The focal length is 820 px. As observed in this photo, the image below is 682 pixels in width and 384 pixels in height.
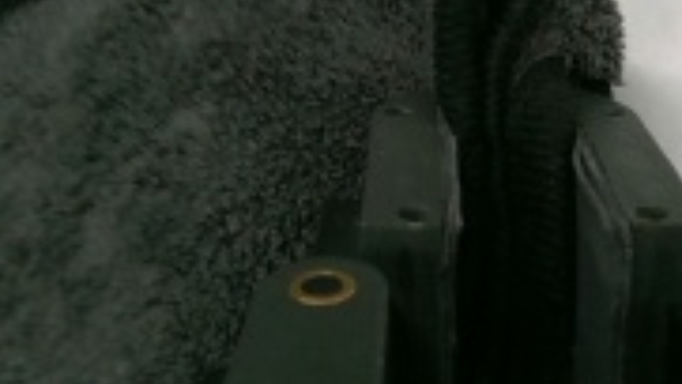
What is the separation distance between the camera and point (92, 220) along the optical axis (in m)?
0.11

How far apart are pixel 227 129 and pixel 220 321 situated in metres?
0.03

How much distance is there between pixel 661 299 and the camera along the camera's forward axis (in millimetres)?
71

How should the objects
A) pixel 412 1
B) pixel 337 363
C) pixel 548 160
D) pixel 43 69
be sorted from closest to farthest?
pixel 337 363
pixel 548 160
pixel 412 1
pixel 43 69

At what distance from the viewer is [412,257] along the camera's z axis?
73 mm

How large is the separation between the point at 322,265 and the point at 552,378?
30 millimetres

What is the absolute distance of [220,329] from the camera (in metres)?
0.10

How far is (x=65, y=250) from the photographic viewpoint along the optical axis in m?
0.11

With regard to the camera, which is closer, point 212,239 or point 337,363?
point 337,363

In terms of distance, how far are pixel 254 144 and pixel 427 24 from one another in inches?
1.07

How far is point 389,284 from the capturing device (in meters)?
0.07

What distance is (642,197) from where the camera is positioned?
72mm

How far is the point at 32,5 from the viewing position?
16.5cm

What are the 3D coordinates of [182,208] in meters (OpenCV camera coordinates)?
(-0.019, 0.002, 0.106)

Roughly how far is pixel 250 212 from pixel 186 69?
0.03m

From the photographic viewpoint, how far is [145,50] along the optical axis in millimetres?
134

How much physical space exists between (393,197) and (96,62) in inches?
3.14

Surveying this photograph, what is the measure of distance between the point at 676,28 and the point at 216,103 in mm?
72

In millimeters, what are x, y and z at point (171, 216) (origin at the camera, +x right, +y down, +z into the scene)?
(-21, 3, 106)

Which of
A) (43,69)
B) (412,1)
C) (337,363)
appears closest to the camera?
(337,363)

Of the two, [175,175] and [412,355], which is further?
[175,175]

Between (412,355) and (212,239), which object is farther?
(212,239)

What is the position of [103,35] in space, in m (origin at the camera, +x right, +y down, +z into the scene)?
(-0.040, -0.027, 0.143)
